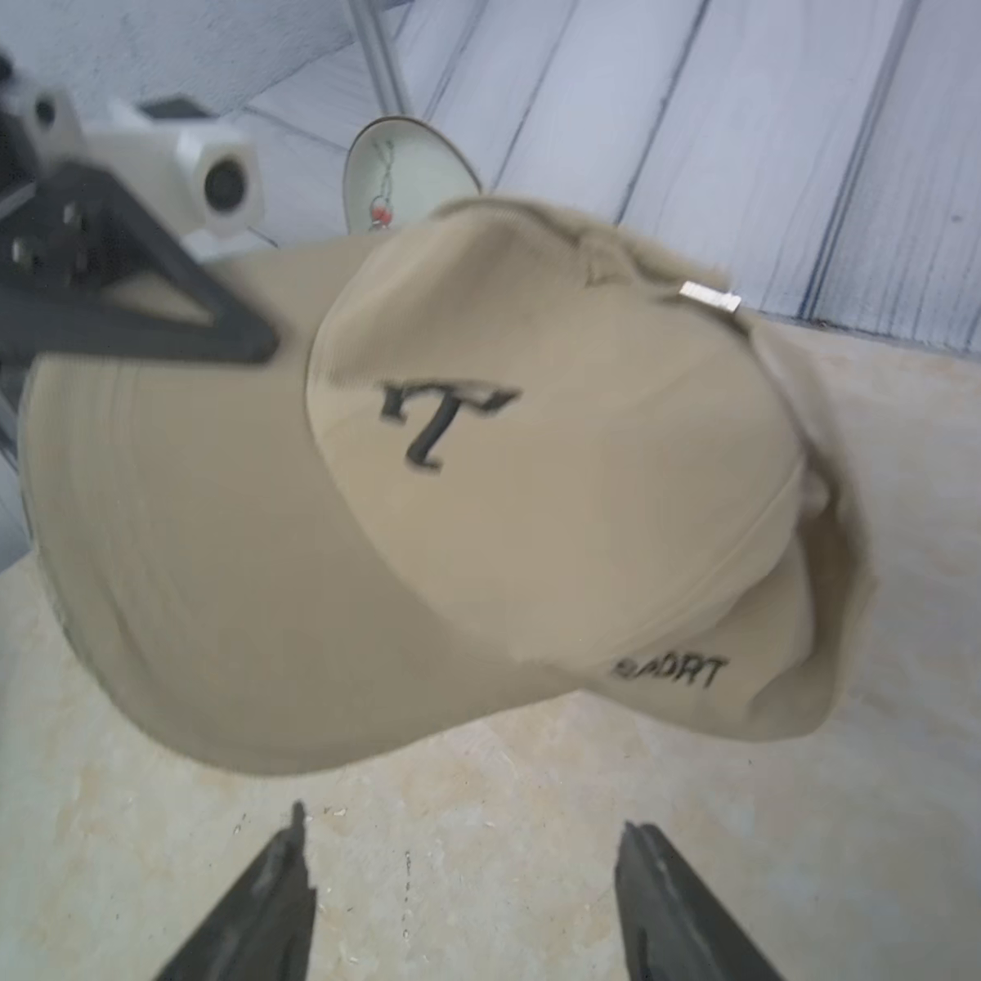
The off-center distance of the tan baseball cap from the gripper centerline is thirteen millimetres to the right.
Ignoring sideways offset, the tan baseball cap is ahead of the fingertips along the tool axis by seventy-nine millimetres.
In this camera frame, the fingers aim at the tan baseball cap once they move up.
